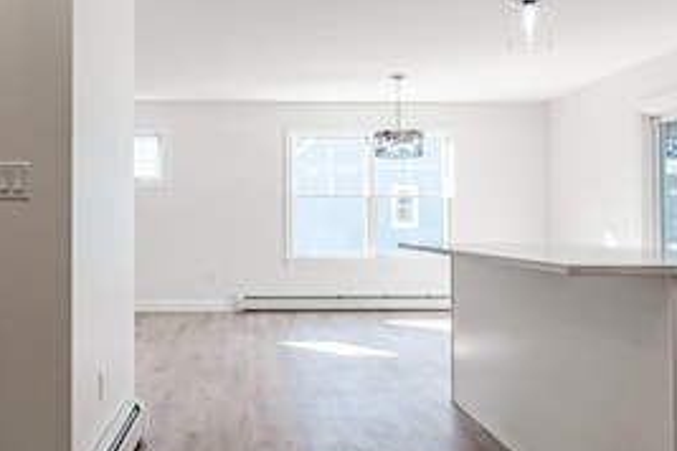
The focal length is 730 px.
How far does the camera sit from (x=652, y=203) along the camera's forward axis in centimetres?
688

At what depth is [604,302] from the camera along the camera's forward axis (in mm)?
2399

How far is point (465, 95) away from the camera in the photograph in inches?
328

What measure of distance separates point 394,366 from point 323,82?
331 centimetres

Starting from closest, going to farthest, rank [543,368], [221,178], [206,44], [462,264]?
[543,368]
[462,264]
[206,44]
[221,178]

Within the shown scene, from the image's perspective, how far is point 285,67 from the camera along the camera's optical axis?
259 inches

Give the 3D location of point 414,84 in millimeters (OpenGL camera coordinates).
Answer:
(748, 1452, -7553)

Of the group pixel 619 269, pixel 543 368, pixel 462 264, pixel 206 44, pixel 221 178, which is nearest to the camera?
pixel 619 269

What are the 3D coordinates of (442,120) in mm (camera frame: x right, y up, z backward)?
(1200, 1264, -8814)

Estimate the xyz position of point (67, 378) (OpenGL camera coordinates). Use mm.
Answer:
(-845, -473, -2195)

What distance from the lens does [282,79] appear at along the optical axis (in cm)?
714

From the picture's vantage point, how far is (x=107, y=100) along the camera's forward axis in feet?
9.19

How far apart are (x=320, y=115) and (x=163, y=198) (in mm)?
2061

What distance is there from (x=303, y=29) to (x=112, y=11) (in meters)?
2.56

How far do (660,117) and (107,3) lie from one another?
549 cm

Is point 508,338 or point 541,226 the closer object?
point 508,338

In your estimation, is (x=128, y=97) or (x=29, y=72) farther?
(x=128, y=97)

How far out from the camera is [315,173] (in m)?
8.52

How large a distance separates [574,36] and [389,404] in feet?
11.0

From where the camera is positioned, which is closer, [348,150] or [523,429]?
[523,429]

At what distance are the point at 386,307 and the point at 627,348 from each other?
6.16m

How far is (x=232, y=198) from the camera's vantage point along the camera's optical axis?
8.31m

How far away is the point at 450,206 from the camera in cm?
879
